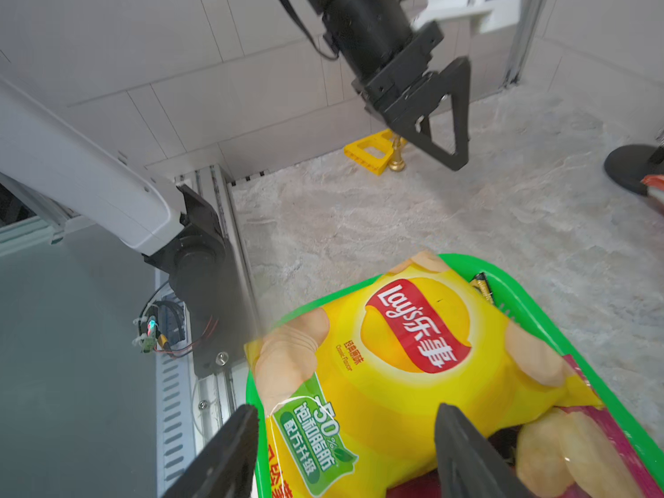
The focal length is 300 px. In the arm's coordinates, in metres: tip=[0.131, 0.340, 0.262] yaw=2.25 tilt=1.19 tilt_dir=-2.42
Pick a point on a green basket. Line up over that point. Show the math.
Green basket: at (520, 307)
Going straight down, the gripper lands at: (367, 466)
Offset right in the image ≈ 0.144 m
Offset up in the image ≈ 0.120 m
Image right, in the arm's axes = (cos(yaw), sin(yaw)) = (cos(2.25), sin(2.25)) = (-0.628, 0.778)
Image up, in the arm's axes = (-sin(yaw), cos(yaw)) = (-0.778, -0.628)
Move = offset right × image right + offset up × image up = 0.144 × (-0.628, 0.778) + 0.120 × (-0.778, -0.628) = (-0.184, 0.037) m
New position = tip + move = (0.131, 0.340) + (-0.184, 0.037) = (-0.053, 0.377) m
Length of the move = √((-0.184)² + 0.037²) = 0.188 m
Lined up to begin with (within 0.02 m)? 0.188 ≥ 0.02, so no
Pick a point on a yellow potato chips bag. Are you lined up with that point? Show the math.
Yellow potato chips bag: at (357, 370)
Going straight down, the gripper lands at: (367, 466)
Offset right in the image ≈ -0.006 m
Offset up in the image ≈ 0.052 m
Image right, in the arm's axes = (cos(yaw), sin(yaw)) = (cos(2.25), sin(2.25)) = (-0.628, 0.778)
Image up, in the arm's axes = (-sin(yaw), cos(yaw)) = (-0.778, -0.628)
Move = offset right × image right + offset up × image up = -0.006 × (-0.628, 0.778) + 0.052 × (-0.778, -0.628) = (-0.037, -0.037) m
New position = tip + move = (0.131, 0.340) + (-0.037, -0.037) = (0.094, 0.303) m
Length of the move = √((-0.037)² + (-0.037)²) = 0.052 m
Lined up (within 0.02 m)? 0.052 ≥ 0.02, so no
